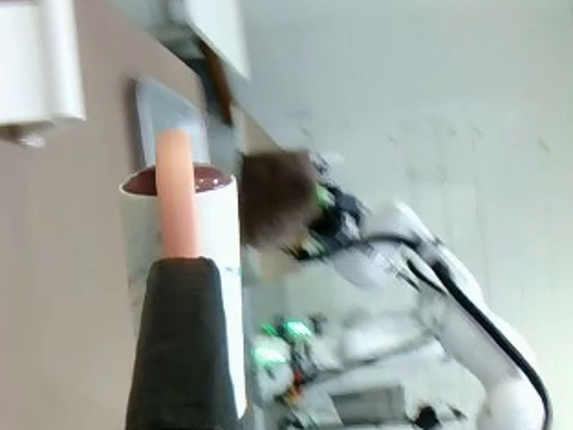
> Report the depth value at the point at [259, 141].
275 cm
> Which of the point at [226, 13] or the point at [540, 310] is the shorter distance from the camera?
the point at [226, 13]
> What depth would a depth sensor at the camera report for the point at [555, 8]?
383 cm
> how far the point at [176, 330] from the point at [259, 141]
266 cm
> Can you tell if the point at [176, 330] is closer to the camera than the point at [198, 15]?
yep
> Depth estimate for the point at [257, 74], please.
437 cm
